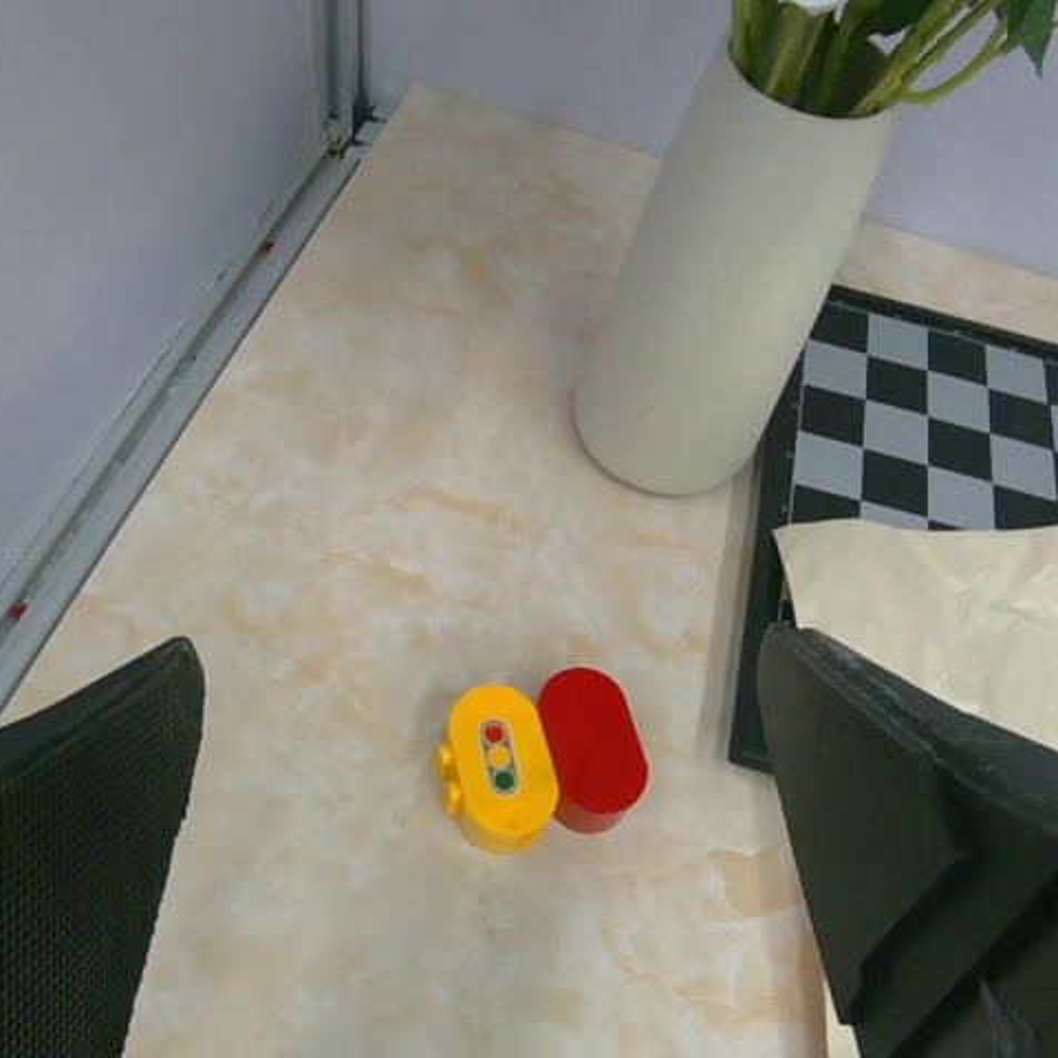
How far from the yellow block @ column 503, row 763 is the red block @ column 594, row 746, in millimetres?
roughly 38 millimetres
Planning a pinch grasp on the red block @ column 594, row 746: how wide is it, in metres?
roughly 0.038 metres
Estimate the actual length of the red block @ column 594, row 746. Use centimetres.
roughly 6.6 centimetres
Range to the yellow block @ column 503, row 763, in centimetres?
roughly 38.3 centimetres
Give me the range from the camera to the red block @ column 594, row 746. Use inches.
roughly 15.4 inches
